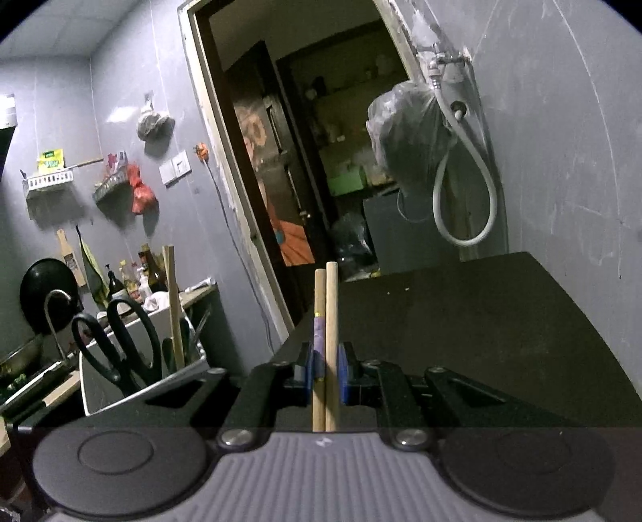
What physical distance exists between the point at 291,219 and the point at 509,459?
1905 millimetres

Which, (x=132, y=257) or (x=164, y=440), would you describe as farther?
(x=132, y=257)

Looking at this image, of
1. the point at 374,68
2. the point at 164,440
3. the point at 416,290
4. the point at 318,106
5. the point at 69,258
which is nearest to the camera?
the point at 164,440

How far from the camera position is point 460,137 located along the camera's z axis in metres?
0.626

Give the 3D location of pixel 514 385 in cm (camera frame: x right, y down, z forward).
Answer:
(20.1, 11.2, 25.7)

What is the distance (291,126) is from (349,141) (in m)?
0.546

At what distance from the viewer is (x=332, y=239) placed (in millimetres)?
1964

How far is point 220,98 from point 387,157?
0.775 metres

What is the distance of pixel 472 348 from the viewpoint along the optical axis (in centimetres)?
34.7

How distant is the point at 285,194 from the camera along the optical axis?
182.6cm

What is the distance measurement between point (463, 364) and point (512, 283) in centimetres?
23.9

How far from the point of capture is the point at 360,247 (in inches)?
77.14

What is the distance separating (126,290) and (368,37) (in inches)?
91.16

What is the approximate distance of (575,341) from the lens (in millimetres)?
265

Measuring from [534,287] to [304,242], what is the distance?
1586mm

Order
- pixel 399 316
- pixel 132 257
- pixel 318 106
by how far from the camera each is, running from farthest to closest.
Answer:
pixel 318 106
pixel 132 257
pixel 399 316

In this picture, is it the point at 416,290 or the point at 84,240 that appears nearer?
the point at 416,290

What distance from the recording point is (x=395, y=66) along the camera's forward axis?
5.602 ft

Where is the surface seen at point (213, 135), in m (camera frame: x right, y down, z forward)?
(-0.427, -0.555, 0.986)

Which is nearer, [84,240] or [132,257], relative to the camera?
[84,240]

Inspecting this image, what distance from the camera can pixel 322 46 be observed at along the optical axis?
5.790 ft

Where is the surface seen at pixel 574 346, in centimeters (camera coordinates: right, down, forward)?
(30.0, 8.0, 25.9)

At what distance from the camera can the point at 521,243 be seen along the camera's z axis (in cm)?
61.5
